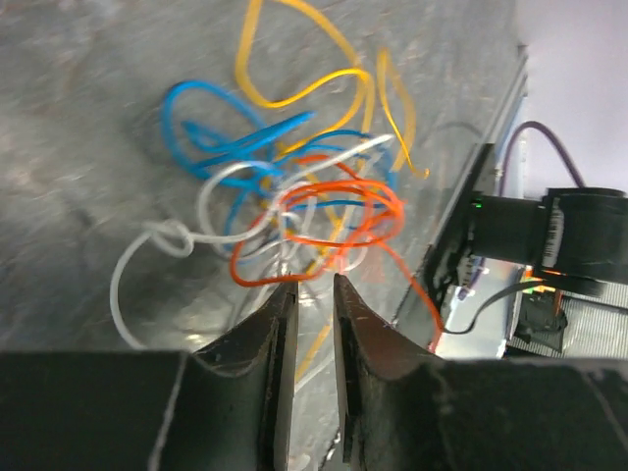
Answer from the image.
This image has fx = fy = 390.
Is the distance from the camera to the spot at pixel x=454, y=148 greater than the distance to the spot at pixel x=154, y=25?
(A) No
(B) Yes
B
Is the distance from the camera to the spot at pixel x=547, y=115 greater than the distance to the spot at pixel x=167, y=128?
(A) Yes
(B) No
A
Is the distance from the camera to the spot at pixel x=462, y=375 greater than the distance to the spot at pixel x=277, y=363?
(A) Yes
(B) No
B
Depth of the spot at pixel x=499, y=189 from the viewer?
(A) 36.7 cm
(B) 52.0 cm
B
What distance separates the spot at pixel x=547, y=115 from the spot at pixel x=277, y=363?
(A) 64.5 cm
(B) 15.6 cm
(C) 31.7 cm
A
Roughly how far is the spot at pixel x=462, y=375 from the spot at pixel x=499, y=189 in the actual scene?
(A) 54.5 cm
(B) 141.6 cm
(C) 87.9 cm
A
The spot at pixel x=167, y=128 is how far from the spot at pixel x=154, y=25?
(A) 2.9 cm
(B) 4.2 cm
A
